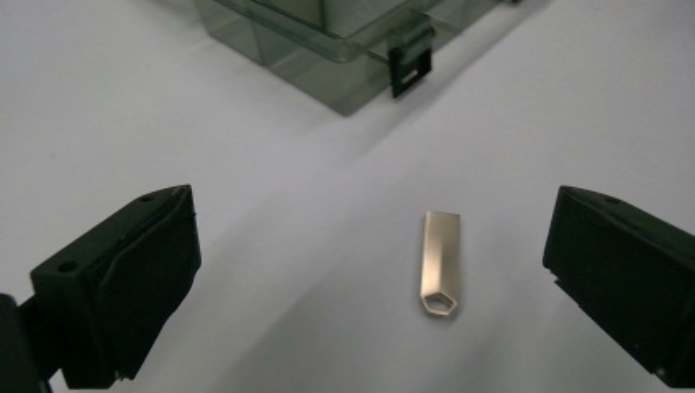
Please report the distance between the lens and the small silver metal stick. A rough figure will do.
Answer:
Approx. 12 cm
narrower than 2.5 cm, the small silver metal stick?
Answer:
Yes
